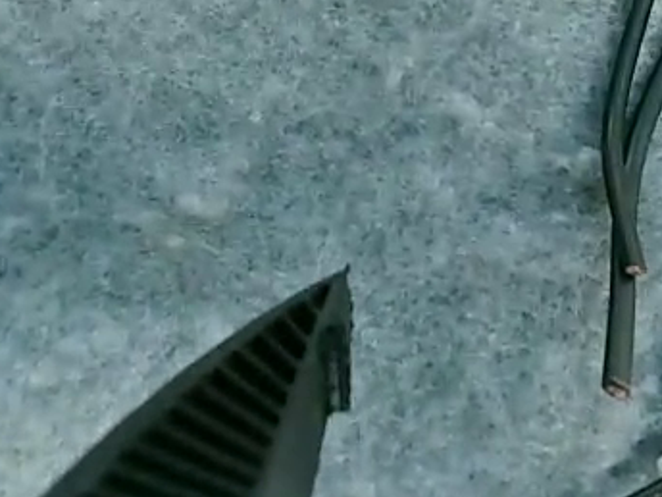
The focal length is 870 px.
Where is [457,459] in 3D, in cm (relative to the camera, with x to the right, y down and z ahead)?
(3.4, 5.6, 23.3)

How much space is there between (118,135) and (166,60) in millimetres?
25

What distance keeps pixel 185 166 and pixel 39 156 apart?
4.0 centimetres

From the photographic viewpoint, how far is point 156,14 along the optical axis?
9.81 inches

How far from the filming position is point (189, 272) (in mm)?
237

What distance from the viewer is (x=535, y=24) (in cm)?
24.0

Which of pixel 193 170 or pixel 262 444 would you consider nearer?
pixel 262 444

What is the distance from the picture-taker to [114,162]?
0.24m

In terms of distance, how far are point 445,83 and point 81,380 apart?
0.12 m

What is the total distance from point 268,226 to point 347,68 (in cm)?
4.9

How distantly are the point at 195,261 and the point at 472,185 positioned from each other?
0.255ft

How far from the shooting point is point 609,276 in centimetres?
23.8

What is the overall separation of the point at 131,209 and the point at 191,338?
0.04 meters

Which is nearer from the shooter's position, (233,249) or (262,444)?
(262,444)

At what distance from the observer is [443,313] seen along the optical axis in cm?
23.5

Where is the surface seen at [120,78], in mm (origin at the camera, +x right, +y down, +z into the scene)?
(-59, -48, 246)

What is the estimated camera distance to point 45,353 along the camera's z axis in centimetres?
23.7

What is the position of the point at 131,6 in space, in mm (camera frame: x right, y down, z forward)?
(-57, -69, 250)

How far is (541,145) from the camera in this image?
238 millimetres

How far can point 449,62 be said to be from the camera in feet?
0.79

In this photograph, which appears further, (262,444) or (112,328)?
(112,328)
